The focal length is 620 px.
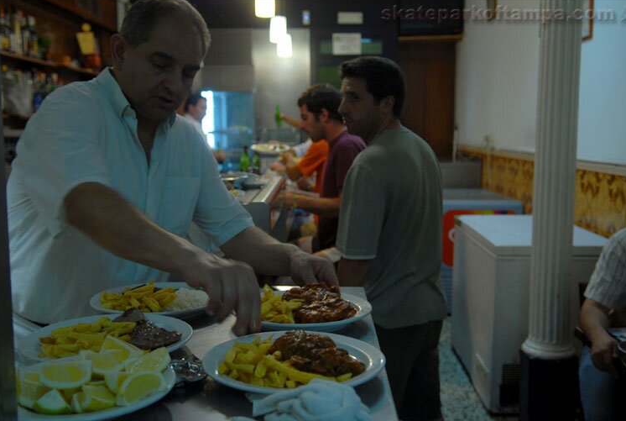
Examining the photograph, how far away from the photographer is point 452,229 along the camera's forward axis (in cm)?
468

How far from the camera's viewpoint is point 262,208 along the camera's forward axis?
8.88 feet

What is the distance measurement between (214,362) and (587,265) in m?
2.44

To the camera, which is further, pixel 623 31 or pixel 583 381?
pixel 623 31

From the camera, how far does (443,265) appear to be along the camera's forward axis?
4.73 meters

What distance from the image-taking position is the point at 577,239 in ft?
10.2

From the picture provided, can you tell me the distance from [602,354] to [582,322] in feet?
0.73

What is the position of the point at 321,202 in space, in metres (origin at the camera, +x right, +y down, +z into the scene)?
(0.05, -0.04, 3.58)

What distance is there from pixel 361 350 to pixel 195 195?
966 mm

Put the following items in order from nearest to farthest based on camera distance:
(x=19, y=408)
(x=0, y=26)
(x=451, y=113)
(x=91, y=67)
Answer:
1. (x=19, y=408)
2. (x=0, y=26)
3. (x=91, y=67)
4. (x=451, y=113)

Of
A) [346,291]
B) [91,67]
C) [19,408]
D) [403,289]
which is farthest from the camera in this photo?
[91,67]

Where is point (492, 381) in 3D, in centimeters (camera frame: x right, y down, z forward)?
(92, 88, 313)

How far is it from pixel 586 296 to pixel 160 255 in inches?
78.0

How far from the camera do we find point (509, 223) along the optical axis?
3.71m

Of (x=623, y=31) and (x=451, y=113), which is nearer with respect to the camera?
(x=623, y=31)

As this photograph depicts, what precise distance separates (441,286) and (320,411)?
1750mm

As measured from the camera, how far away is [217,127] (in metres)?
7.90

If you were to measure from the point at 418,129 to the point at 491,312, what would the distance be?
5.29 m

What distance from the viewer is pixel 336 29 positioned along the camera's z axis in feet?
25.3

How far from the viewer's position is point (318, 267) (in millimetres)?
1615

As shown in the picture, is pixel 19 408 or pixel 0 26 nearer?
pixel 19 408

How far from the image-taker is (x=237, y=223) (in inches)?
75.3

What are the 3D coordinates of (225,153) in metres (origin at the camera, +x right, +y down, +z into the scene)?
(-1.06, -0.69, 7.43)
